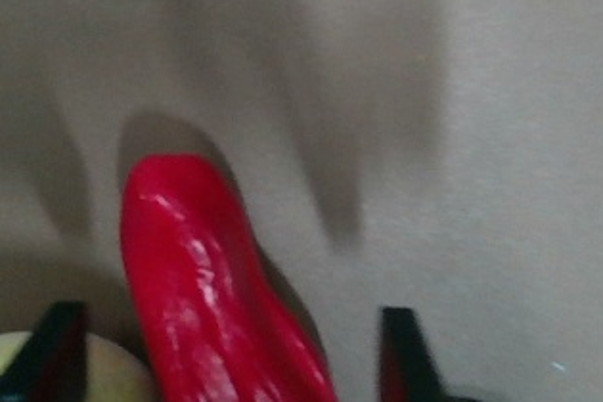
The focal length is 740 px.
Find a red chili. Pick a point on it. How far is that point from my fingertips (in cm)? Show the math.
Where the fingertips would meet: at (231, 374), depth ≈ 16.4 cm
Red chili: at (247, 393), depth ≈ 15.6 cm
Ahead = object depth − fingertip depth = 15.6 − 16.4 = -0.8 cm
Right of the fingertips ≈ 0.4 cm
Down from the fingertips ≈ 0.1 cm
Straight-line distance = √(ahead² + right² + down²) = √((-0.8)² + 0.4² + 0.1²) = 0.9 cm
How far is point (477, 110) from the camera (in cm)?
16.7
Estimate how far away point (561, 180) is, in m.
0.171
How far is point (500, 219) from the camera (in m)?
0.174
